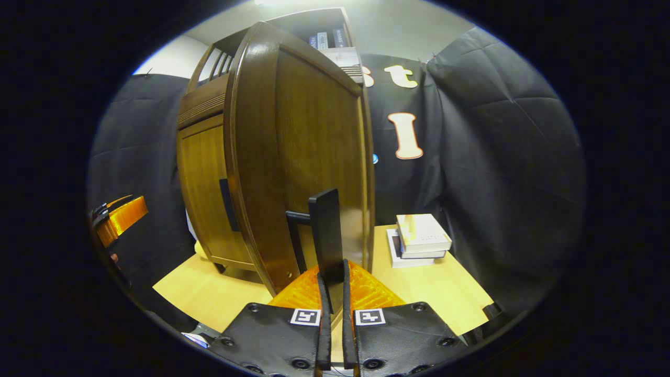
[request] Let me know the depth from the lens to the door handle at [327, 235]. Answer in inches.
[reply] Approximately 4.4 inches.
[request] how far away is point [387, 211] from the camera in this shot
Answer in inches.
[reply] Approximately 40.1 inches.
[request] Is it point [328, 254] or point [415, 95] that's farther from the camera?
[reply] Point [415, 95].
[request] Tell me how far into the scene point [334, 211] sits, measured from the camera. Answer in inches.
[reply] Approximately 4.7 inches.
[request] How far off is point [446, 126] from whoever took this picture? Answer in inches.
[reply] Approximately 31.3 inches.
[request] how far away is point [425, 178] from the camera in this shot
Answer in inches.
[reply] Approximately 37.8 inches.
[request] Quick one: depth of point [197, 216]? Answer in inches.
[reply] Approximately 15.1 inches.
